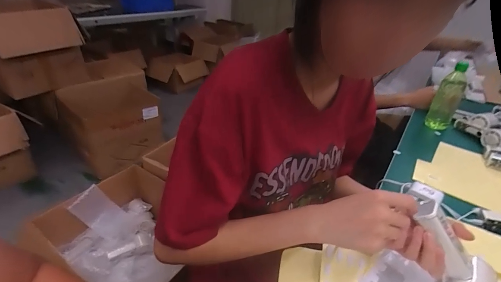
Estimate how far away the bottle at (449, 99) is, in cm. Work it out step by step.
Edges: (466, 60), (432, 129)
True size ~ 23.4 cm
Apparent size = sqrt((466 - 432)**2 + (129 - 60)**2) = 77 px
Focal length ~ 270 px
Distance = focal length * true size / apparent size = 270 * 23.4 / 77 = 82.1 cm
